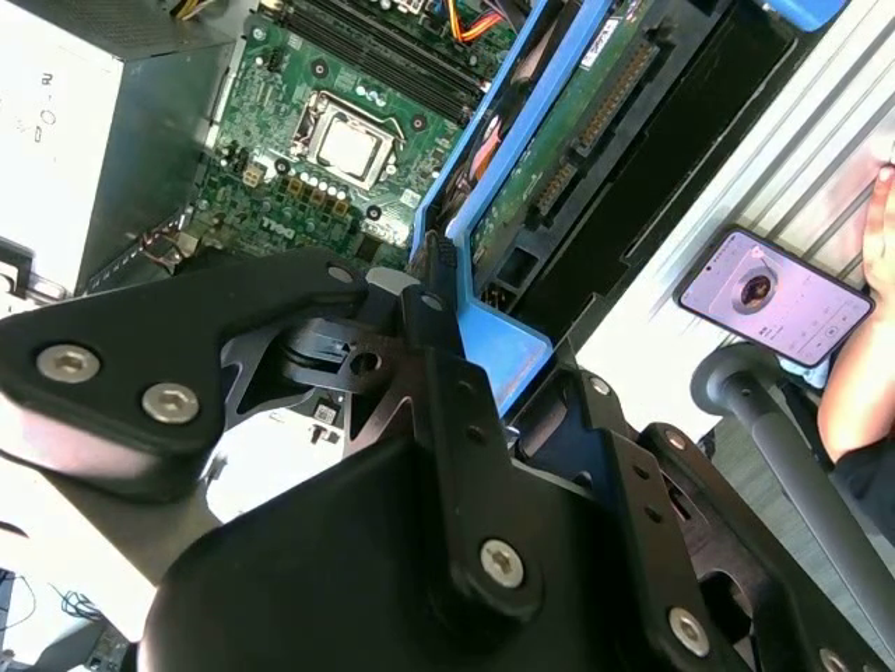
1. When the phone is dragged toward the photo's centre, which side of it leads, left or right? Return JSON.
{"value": "left"}
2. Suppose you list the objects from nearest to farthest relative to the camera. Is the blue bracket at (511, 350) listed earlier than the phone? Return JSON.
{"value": "yes"}
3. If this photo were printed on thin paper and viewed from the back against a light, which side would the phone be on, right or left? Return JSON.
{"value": "left"}
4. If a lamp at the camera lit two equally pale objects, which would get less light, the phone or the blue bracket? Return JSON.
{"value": "the phone"}
